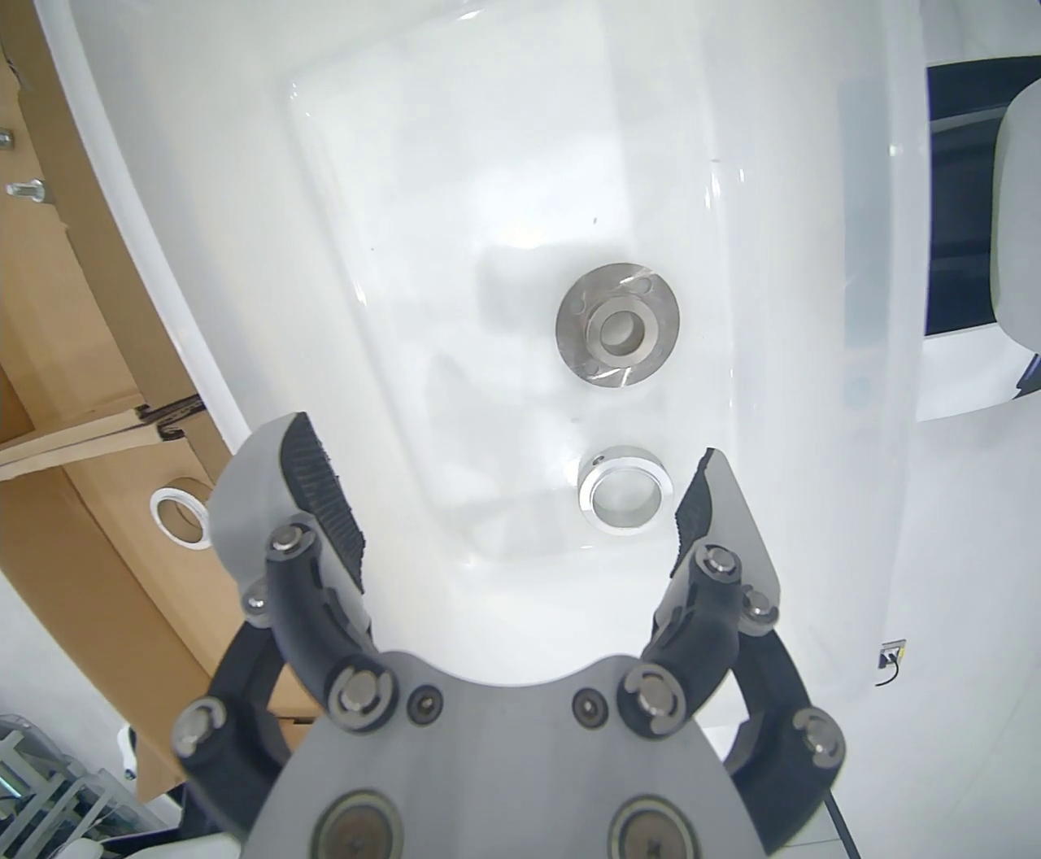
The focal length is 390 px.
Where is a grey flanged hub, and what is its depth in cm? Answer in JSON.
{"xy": [620, 314], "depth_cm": 16.4}
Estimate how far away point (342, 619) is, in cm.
7.1
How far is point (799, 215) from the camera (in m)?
0.16
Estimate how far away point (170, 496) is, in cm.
23.7
